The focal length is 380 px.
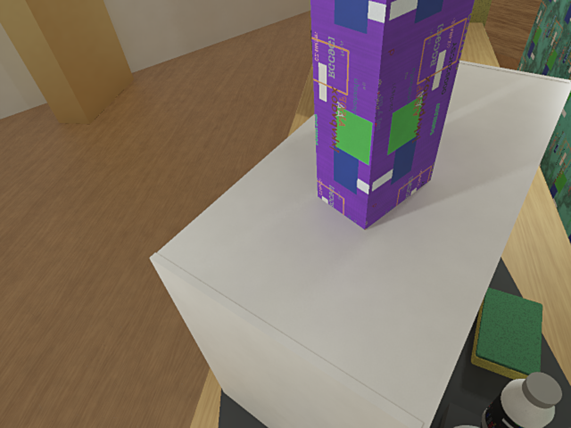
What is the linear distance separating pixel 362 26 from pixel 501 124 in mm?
256

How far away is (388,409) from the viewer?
21.1 centimetres

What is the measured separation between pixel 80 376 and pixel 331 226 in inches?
56.57

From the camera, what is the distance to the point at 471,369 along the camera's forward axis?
0.51m

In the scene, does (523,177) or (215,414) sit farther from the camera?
(215,414)

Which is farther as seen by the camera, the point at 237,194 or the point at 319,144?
the point at 237,194

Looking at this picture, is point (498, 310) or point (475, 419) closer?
point (475, 419)

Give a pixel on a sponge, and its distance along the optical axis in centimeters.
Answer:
[508,335], 50.5 centimeters

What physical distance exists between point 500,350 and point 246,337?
0.38 meters

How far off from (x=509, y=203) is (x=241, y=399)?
0.37m

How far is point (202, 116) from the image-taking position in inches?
101.14

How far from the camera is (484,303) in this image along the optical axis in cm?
54.0

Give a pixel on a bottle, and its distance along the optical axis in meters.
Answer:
[524,403], 0.379 meters

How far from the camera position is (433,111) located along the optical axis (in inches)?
10.77

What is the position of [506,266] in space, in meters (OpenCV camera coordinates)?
(0.356, 0.084, 0.615)

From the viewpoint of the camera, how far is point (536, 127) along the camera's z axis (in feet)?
1.24

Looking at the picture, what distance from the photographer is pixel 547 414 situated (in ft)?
1.23

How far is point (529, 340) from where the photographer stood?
19.64 inches

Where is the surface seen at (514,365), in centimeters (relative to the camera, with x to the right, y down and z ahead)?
(28.7, 19.0, 47.9)
